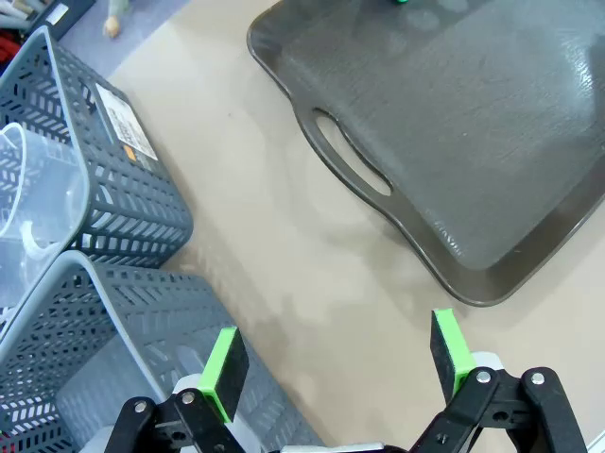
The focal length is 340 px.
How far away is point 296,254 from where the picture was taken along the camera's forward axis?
0.835 ft

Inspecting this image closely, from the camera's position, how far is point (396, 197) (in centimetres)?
22.9

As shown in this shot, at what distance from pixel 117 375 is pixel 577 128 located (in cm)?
46.3

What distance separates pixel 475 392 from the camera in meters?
0.079

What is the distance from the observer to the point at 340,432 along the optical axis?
0.234 m

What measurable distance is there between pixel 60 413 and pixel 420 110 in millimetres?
497

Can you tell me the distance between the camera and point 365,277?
0.791ft

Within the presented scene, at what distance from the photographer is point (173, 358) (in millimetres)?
162

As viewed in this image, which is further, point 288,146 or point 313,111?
point 288,146

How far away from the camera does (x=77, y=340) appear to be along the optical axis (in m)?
0.237

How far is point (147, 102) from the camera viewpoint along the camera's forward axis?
1.001 ft

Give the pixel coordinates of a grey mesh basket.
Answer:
(132, 189)

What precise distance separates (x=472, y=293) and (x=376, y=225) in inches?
3.25

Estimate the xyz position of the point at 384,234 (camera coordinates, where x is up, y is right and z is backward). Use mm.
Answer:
(-2, 57, -241)

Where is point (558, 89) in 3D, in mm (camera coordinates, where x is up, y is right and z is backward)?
(118, 210, -210)

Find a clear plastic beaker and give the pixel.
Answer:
(33,199)

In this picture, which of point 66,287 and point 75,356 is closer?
point 66,287

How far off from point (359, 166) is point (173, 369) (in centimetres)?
18.3

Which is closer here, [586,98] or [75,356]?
[586,98]
